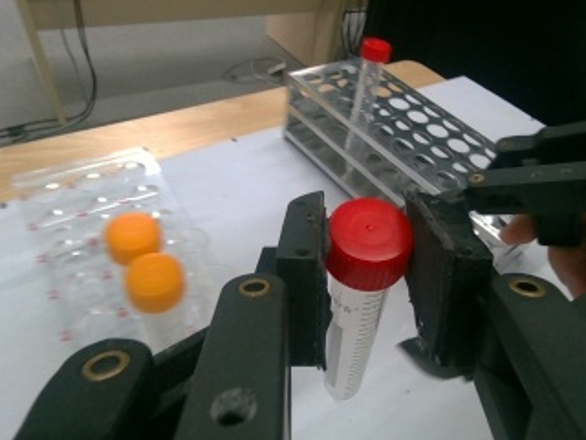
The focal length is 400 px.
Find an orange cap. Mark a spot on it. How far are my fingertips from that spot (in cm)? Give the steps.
Where the fingertips would meet: at (359, 227), depth ~ 11.2 cm
Orange cap: at (154, 270), depth ~ 14.6 cm
Ahead = object depth - fingertip depth = 14.6 - 11.2 = 3.4 cm
Right of the fingertips ~ -7.2 cm
Down from the fingertips ~ 1.6 cm
Total distance = sqrt(ahead**2 + right**2 + down**2) = sqrt(3.4**2 + (-7.2)**2 + 1.6**2) = 8.1 cm
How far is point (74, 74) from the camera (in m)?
1.645
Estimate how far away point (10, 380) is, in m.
0.222
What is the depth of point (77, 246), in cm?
20.9
